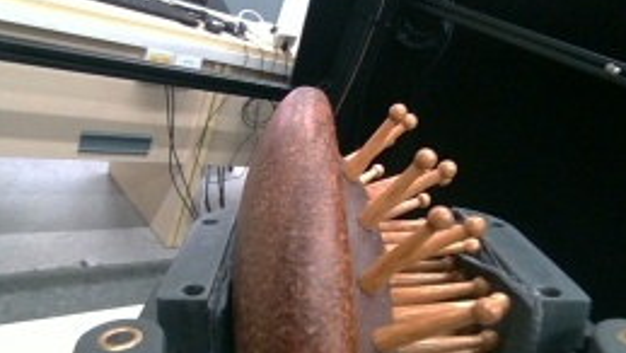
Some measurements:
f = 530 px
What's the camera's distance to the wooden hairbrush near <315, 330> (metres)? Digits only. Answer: 0.07
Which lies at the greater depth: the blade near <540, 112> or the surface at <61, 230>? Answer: not in view
